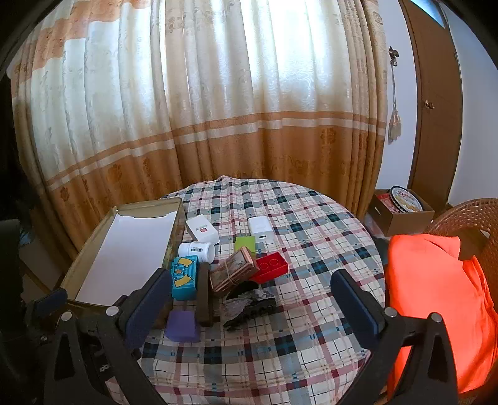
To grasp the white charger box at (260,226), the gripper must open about 4.0 centimeters.
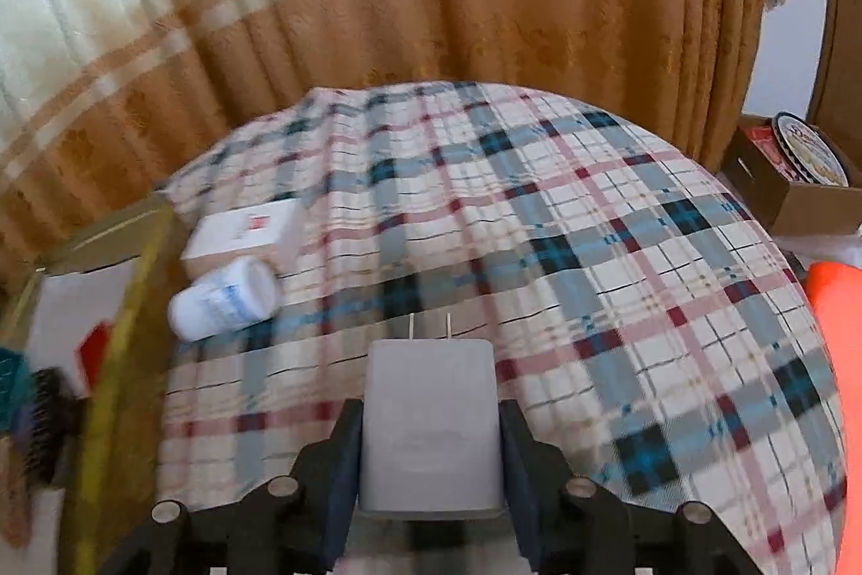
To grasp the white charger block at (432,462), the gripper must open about 3.8 centimeters.
